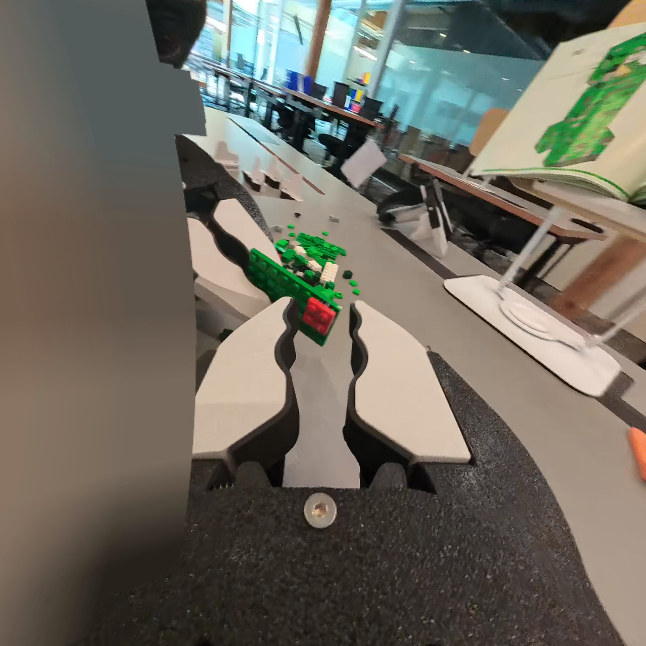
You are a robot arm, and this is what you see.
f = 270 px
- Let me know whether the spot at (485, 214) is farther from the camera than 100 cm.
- yes
